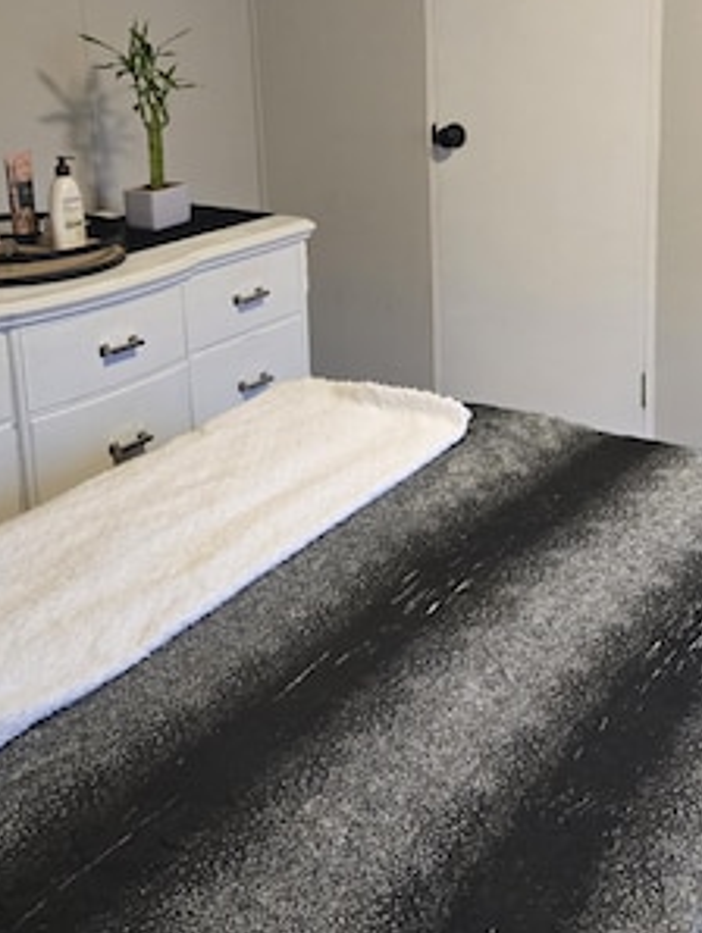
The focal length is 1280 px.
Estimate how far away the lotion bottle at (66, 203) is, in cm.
285.9
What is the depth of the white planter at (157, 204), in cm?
319.9
